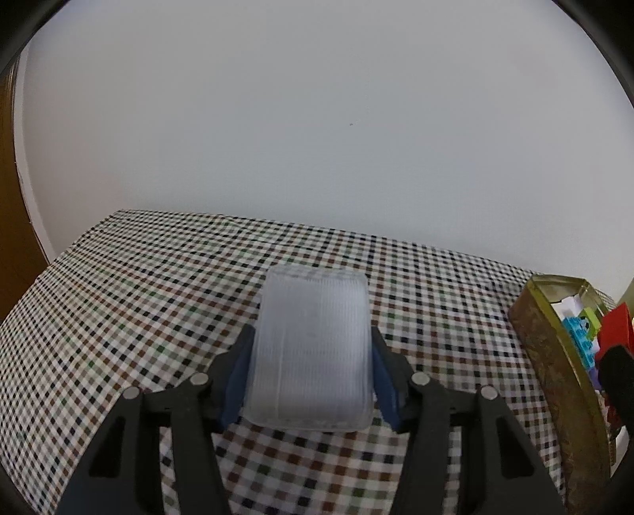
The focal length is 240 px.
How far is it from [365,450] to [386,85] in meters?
0.31

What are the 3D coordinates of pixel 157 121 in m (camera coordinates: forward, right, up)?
(0.242, -0.217, 0.204)

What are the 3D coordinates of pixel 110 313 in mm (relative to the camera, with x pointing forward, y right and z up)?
(161, -185, -43)

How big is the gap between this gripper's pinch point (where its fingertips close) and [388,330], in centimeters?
7.5

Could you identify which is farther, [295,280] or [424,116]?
[424,116]

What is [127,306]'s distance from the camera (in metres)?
0.17

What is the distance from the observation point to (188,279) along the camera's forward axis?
206 millimetres

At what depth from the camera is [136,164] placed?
28.4 centimetres

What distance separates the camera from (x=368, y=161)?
0.25 m

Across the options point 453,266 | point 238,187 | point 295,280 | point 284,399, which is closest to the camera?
point 284,399

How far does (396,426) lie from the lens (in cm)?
6.3

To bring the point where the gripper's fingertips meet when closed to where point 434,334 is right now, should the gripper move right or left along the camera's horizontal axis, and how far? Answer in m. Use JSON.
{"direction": "right", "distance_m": 0.097}

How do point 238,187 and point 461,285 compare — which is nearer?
point 461,285

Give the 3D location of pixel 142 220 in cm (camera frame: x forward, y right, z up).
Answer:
(29.9, -26.2, 7.1)

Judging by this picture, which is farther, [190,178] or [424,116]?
[190,178]

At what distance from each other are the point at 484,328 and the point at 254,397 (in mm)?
198

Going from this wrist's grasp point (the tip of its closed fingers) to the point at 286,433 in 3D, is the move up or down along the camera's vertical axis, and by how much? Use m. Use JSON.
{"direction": "down", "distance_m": 0.062}

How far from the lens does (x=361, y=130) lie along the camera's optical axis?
0.746 ft

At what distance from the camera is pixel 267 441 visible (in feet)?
0.36

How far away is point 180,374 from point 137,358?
0.133ft

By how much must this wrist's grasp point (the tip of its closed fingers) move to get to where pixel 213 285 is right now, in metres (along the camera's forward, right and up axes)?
(0.072, -0.088, 0.018)

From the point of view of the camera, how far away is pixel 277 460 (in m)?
0.10

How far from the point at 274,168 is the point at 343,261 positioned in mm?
137

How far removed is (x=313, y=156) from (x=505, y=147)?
0.778 feet

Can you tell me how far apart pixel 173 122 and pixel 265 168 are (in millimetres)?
154

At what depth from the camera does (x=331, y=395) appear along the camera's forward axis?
0.283 ft

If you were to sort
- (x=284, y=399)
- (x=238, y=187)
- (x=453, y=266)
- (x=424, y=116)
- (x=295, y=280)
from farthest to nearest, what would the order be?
1. (x=238, y=187)
2. (x=453, y=266)
3. (x=424, y=116)
4. (x=295, y=280)
5. (x=284, y=399)
